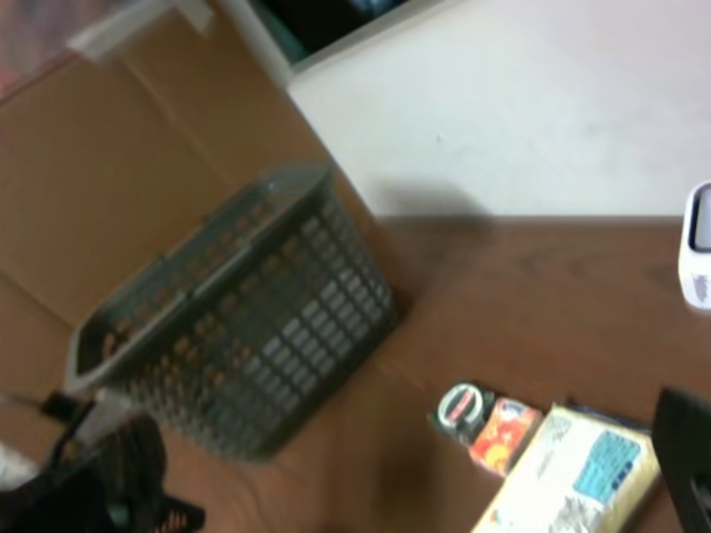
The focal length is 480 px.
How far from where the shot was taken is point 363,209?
3.720 ft

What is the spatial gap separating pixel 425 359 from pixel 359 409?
117mm

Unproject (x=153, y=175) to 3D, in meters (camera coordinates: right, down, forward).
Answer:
(-0.367, -0.167, 0.906)

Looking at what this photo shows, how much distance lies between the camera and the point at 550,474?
15.72 inches

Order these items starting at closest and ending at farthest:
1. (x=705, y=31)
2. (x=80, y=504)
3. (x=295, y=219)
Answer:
(x=80, y=504) < (x=705, y=31) < (x=295, y=219)

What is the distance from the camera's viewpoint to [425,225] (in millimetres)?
959

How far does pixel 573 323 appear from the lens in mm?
557

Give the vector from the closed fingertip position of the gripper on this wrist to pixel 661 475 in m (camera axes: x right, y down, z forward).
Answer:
(0.251, 0.143, 0.290)

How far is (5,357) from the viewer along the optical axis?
831mm

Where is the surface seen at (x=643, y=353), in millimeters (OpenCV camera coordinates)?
(299, 90, 475)

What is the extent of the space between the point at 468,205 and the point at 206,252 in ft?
1.54

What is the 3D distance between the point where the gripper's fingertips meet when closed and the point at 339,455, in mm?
577

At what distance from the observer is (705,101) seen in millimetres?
458

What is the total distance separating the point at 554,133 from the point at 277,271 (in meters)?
0.41

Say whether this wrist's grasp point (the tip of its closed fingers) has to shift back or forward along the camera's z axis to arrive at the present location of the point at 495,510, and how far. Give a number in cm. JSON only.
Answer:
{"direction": "forward", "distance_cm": 32.9}

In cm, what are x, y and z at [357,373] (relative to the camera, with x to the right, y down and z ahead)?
(0.5, 16.4, 73.7)

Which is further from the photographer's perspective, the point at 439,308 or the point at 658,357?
the point at 439,308

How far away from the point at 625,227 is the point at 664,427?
0.62 meters

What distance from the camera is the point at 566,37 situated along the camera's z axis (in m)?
0.52

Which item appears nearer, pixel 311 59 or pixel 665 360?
pixel 665 360

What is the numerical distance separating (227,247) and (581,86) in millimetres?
612

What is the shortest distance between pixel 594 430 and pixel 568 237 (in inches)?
13.59

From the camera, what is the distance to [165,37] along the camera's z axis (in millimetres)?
887

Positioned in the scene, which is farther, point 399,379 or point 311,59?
point 311,59

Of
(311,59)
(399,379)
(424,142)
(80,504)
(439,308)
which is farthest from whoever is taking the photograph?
(311,59)

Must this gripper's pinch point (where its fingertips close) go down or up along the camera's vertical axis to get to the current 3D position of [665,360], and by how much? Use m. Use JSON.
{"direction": "down", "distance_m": 0.060}

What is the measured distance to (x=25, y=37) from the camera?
0.79 metres
